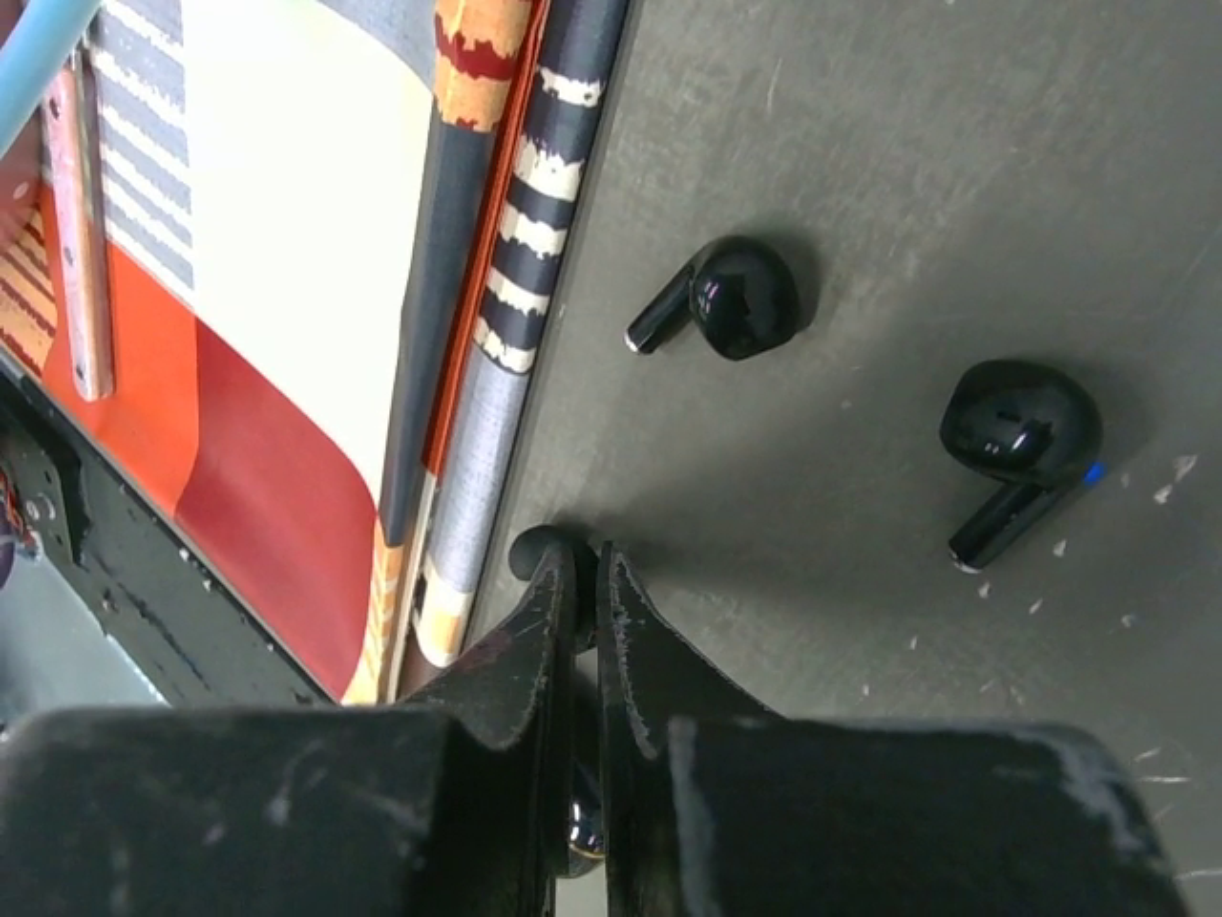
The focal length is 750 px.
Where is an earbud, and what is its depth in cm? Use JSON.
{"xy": [1020, 421], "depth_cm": 9.0}
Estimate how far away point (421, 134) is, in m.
0.134
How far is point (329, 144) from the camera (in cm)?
15.4
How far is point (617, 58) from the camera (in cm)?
11.3
